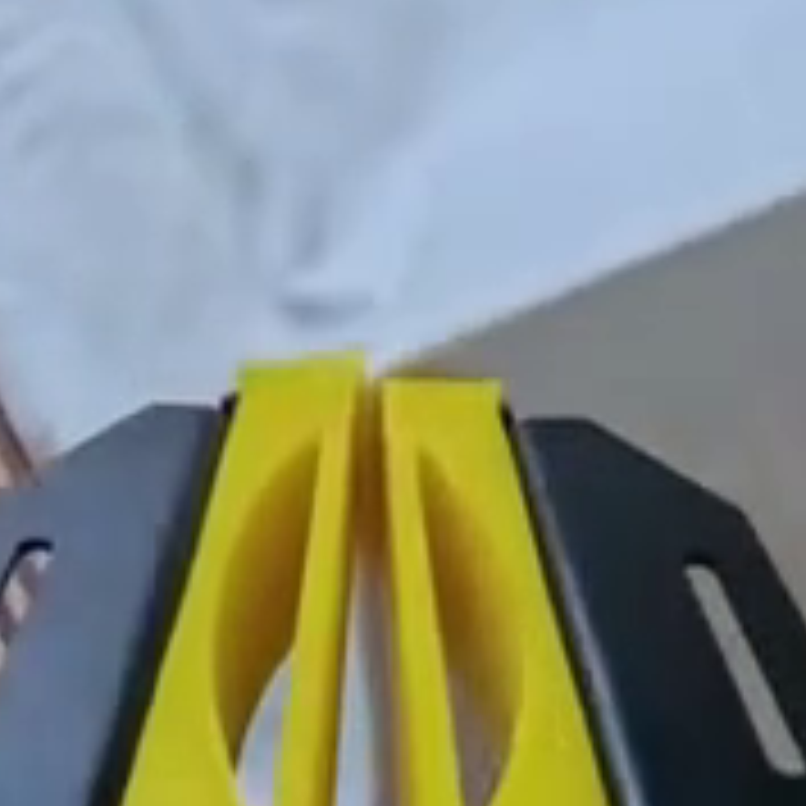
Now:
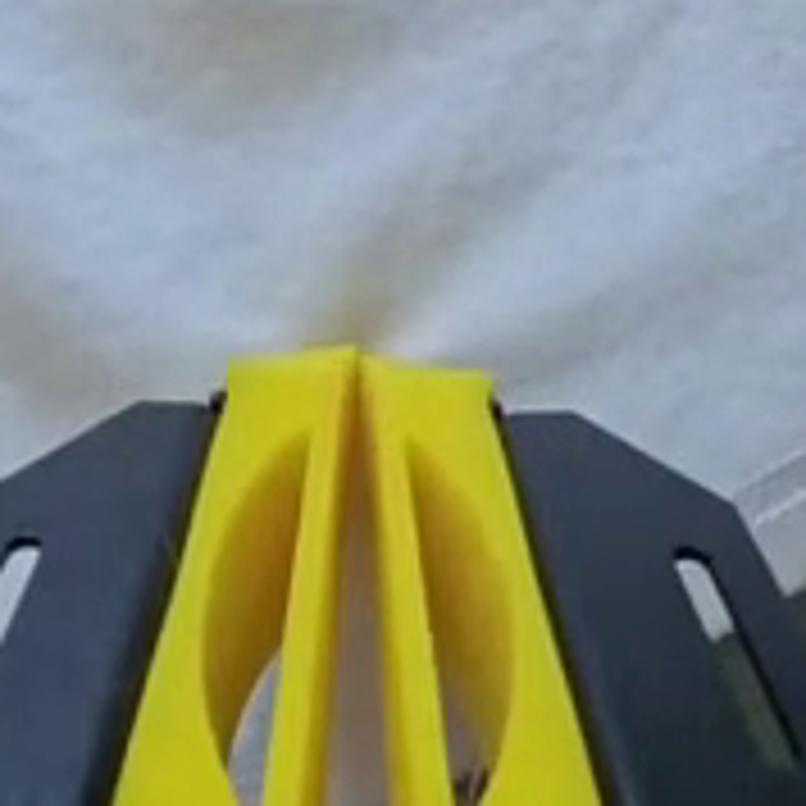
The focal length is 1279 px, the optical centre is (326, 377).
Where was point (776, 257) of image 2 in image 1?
out of view
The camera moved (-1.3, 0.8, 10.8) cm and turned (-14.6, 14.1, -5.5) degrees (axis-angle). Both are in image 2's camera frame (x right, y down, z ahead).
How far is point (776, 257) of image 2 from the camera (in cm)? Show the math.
In image 1: out of view, so can't triangulate
Estimated depth ≈ 22.5 cm
